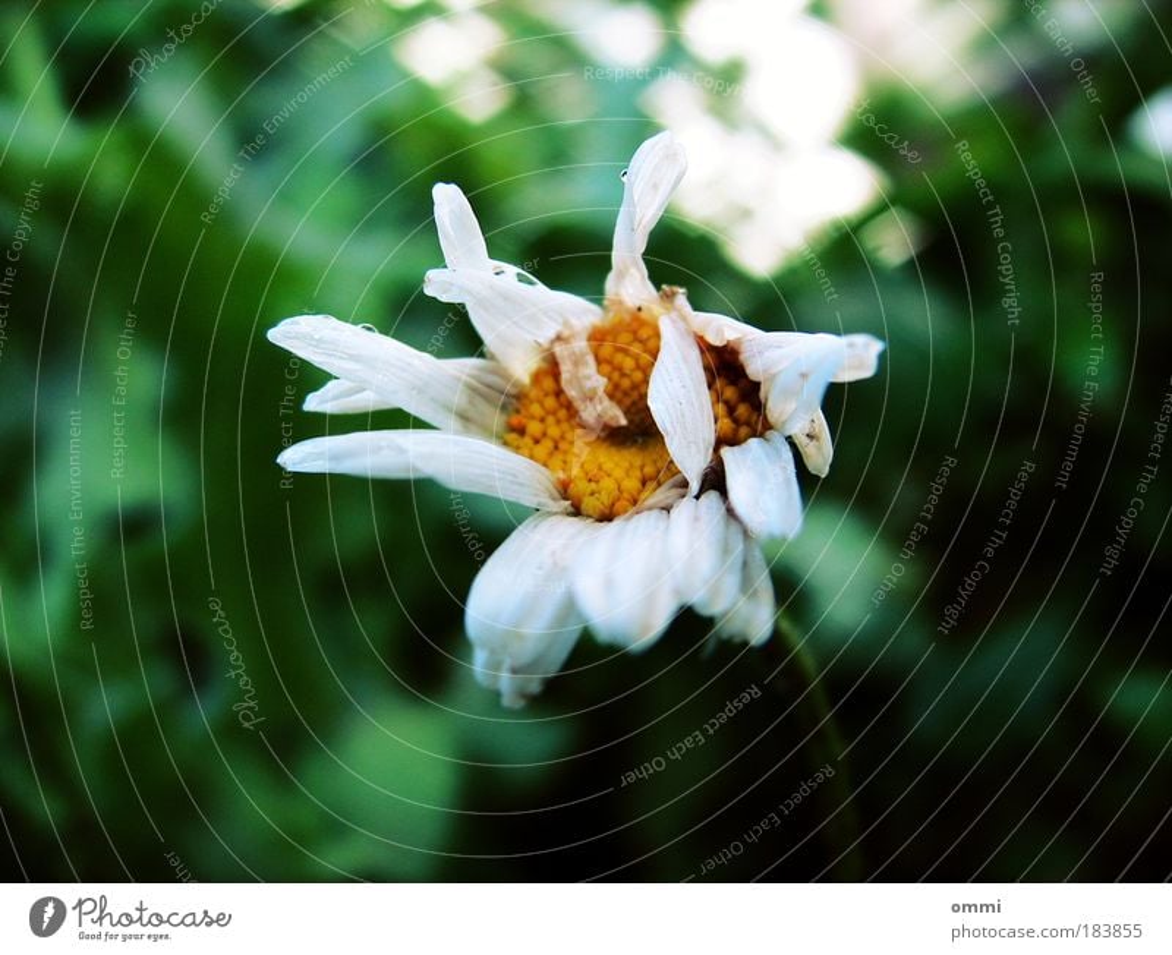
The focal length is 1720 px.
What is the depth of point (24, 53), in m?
0.145
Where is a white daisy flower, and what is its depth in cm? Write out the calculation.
Position in the image: (594, 437)
Edges: (273, 331), (800, 511)
Size in the image = √((800 - 273)² + (511 - 331)²) = 557 px
Actual size ≈ 4.0 cm
Depth = focal length · actual size / size in the image = 1720 · 4.0 / 557 = 12.4 cm
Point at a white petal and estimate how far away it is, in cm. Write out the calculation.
Position in the image: (429, 463)
Edges: (286, 448), (553, 481)
Size in the image = √((553 - 286)² + (481 - 448)²) = 269 px
Actual size ≈ 1.9 cm
Depth = focal length · actual size / size in the image = 1720 · 1.9 / 269 = 12.1 cm
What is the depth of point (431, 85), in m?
0.149
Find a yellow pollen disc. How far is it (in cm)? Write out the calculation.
Position in the image: (633, 444)
Edges: (519, 453), (744, 374)
Size in the image = √((744 - 519)² + (453 - 374)²) = 238 px
Actual size ≈ 1.8 cm
Depth = focal length · actual size / size in the image = 1720 · 1.8 / 238 = 13.0 cm
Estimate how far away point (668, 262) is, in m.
0.142
